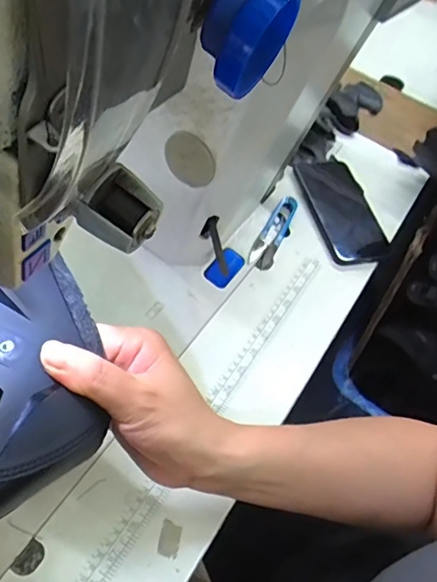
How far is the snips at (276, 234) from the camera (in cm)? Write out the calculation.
Edges: (293, 198), (255, 266)
Physical size across the line of sight ≈ 9.3 cm
Size in pixels = √((293 - 255)² + (266 - 198)²) = 78 px
Focal length ≈ 490 px
Depth = focal length × physical size / size in pixels = 490 × 9.3 / 78 = 58.4 cm
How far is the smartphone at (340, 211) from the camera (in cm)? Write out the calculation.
Edges: (315, 161), (367, 263)
Physical size across the line of sight ≈ 14.4 cm
Size in pixels = √((367 - 315)² + (263 - 161)²) = 114 px
Depth = focal length × physical size / size in pixels = 490 × 14.4 / 114 = 61.9 cm
